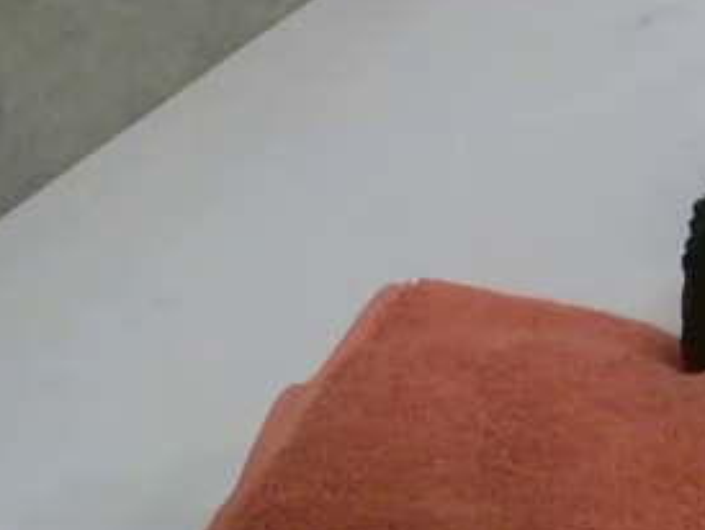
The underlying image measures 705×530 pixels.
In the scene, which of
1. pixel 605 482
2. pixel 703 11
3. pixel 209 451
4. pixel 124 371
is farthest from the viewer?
pixel 703 11

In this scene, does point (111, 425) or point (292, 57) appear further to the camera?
point (292, 57)

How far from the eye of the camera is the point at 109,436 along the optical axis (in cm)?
42.4

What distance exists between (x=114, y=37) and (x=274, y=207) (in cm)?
29.5

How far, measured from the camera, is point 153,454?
403 millimetres

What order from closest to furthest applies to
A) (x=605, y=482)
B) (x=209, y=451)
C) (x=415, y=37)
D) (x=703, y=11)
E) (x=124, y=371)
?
1. (x=605, y=482)
2. (x=209, y=451)
3. (x=124, y=371)
4. (x=703, y=11)
5. (x=415, y=37)

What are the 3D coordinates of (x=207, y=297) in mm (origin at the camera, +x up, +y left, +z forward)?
(-15, 70, 493)

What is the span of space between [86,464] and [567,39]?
1.199 ft

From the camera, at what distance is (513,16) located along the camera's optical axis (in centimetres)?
66.4

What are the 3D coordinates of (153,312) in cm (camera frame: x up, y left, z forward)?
(-2.2, 9.7, 50.2)

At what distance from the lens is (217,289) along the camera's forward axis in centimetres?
49.7

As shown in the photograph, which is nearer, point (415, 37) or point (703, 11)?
point (703, 11)

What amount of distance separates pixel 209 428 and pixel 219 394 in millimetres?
19

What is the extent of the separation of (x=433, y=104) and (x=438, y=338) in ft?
0.825

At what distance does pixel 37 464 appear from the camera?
1.408 feet

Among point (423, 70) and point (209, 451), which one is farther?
point (423, 70)

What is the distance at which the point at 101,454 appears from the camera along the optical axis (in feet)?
1.365

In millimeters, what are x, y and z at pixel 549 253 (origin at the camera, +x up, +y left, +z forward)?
(5, -81, 416)

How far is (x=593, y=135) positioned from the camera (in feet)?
1.596

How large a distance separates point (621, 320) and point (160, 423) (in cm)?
18.8

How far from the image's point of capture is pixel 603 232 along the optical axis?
414mm

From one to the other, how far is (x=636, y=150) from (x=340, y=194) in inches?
6.17

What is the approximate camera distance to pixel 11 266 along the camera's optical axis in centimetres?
63.0
